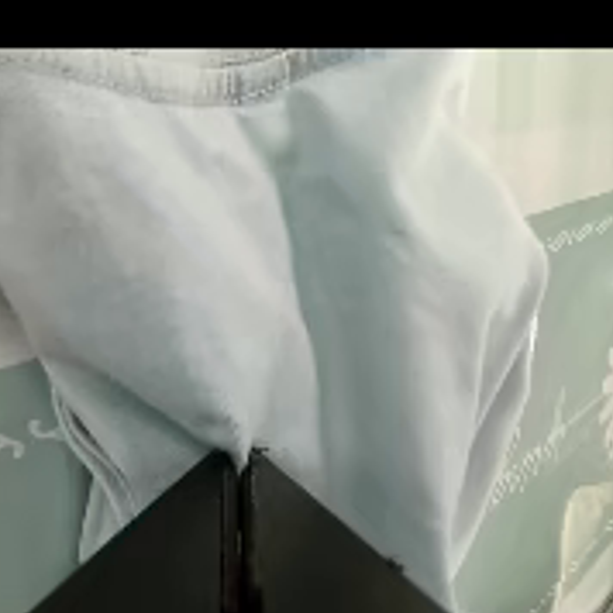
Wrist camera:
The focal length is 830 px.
Does the surface at column 521, row 211 lie beyond 200 millimeters of the camera?
yes

Identify the one closer to the camera: the surface at column 494, row 549 or the surface at column 49, row 163.
surface at column 49, row 163

Which is nearer to the camera, would you say: the surface at column 607, row 311 or the surface at column 600, row 590?
surface at column 607, row 311

I'd like to know which is nearer the camera: the surface at column 483, row 108 or the surface at column 549, row 111.
surface at column 483, row 108

Could you work out the distance between the surface at column 49, row 163 and the surface at column 607, row 311 in mm? Just the number.
427

Let me check the distance from the surface at column 494, row 549 to the surface at column 483, row 108. (in mm) Just the number.
227

